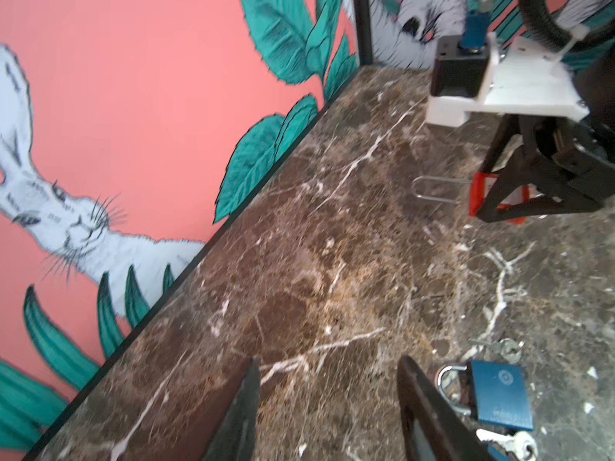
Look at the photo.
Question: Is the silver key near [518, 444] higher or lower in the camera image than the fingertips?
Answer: The silver key near [518, 444] is lower in the camera image.

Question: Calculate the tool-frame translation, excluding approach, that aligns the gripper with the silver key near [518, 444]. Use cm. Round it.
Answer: Shift 16 centimetres right and 15 centimetres down.

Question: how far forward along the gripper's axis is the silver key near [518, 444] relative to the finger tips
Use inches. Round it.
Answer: That'd be 2 inches.

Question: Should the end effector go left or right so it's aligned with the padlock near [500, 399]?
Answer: The answer is right.

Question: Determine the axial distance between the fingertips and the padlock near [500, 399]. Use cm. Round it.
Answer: Approx. 7 centimetres.

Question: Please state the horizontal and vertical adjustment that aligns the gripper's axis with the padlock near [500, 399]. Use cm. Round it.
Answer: It's 15 centimetres right and 13 centimetres down.

